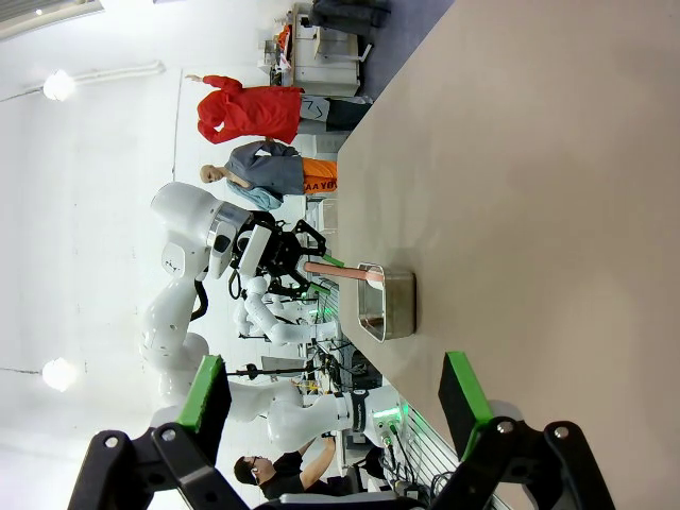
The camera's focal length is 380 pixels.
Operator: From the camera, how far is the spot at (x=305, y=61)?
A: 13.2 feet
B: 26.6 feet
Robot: A
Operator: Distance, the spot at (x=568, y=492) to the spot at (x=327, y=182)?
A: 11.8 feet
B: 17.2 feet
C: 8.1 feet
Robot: A
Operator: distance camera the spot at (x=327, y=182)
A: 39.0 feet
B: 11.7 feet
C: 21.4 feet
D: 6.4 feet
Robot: B
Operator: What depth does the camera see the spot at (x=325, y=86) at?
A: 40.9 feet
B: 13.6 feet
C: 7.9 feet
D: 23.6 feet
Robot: B
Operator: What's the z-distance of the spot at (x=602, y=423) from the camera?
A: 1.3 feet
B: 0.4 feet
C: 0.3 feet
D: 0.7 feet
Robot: D
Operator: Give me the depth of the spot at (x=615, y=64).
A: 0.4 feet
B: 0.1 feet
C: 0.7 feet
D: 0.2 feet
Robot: C
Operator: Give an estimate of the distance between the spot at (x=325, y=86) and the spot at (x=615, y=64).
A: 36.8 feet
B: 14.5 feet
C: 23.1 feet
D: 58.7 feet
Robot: B
